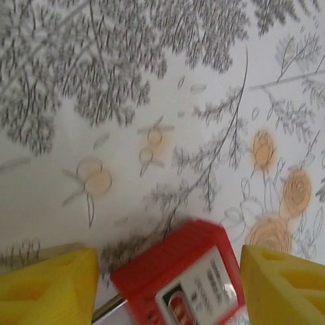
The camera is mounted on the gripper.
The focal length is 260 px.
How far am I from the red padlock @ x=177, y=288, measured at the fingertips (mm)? Roughly 11 millimetres.
